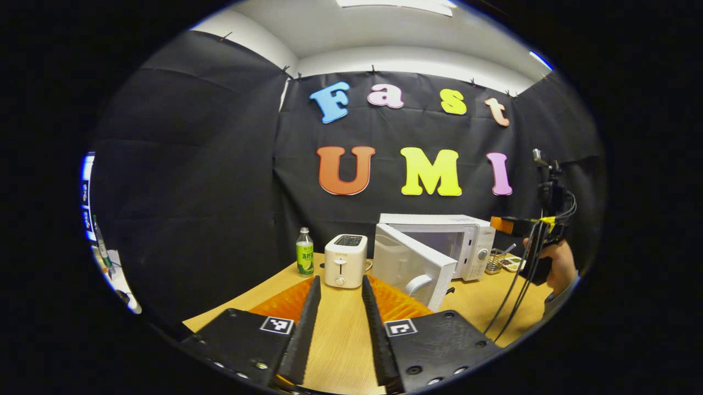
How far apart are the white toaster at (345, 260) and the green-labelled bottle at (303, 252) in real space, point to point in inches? 6
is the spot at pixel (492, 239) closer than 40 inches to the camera Yes
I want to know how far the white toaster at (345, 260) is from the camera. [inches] 18
